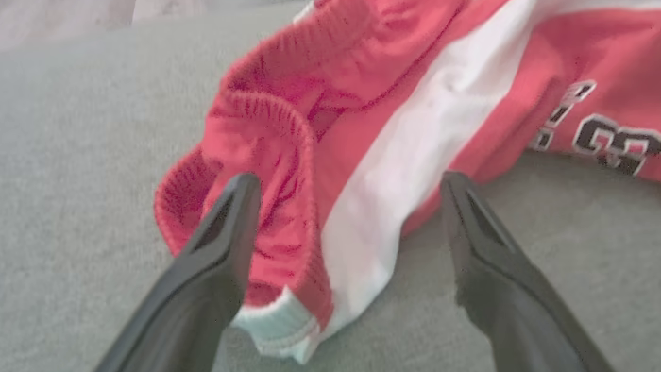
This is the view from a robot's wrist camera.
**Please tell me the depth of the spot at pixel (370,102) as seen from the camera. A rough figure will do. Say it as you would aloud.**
Seven inches

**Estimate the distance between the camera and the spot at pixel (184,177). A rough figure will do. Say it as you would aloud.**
Six inches

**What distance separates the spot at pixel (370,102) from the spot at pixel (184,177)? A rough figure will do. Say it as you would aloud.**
Three inches

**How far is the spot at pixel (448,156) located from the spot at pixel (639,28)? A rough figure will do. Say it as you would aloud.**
Four inches

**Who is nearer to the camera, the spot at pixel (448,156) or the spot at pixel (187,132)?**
The spot at pixel (448,156)

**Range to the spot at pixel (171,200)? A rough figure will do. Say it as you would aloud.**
Six inches

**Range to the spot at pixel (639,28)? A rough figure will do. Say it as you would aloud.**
Seven inches

